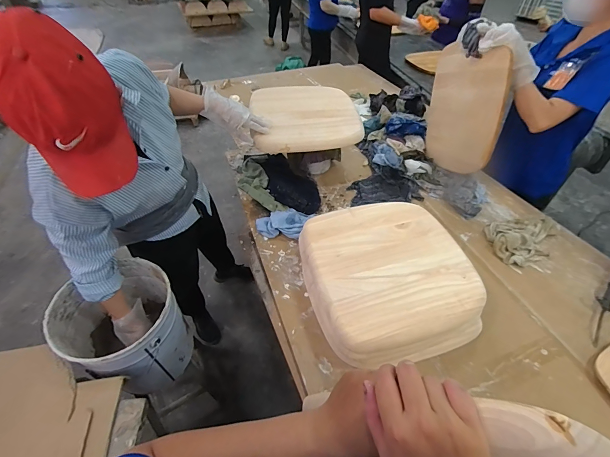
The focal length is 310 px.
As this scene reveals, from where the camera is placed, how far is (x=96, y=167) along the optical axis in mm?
542

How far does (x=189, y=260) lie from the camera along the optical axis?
3.962ft

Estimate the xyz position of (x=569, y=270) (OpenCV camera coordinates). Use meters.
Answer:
(0.785, 0.125, 0.918)

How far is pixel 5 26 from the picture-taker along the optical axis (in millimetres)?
424

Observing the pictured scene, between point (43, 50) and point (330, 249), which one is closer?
point (43, 50)

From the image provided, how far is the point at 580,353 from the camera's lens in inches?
29.47

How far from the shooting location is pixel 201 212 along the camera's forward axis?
3.600ft

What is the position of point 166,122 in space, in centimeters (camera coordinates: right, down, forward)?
(-37.9, -28.9, 84.6)

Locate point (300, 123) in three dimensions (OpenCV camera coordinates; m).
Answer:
(-0.015, -0.377, 1.107)

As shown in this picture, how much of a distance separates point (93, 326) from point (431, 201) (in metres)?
1.226

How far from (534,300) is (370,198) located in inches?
22.78

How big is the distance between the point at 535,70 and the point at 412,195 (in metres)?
0.502

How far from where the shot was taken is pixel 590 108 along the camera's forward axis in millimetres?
904

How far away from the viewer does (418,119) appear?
1.439 meters

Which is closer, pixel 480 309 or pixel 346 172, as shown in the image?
pixel 480 309

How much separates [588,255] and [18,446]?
1579 millimetres

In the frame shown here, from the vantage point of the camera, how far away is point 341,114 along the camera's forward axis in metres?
1.140

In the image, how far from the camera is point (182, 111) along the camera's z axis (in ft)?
3.297

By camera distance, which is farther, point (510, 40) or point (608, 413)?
point (510, 40)

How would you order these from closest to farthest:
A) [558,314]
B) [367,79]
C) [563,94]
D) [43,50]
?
[43,50]
[558,314]
[563,94]
[367,79]

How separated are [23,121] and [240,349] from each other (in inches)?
52.85

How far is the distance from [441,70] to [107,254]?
1293 mm

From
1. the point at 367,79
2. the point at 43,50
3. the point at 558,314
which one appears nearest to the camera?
the point at 43,50
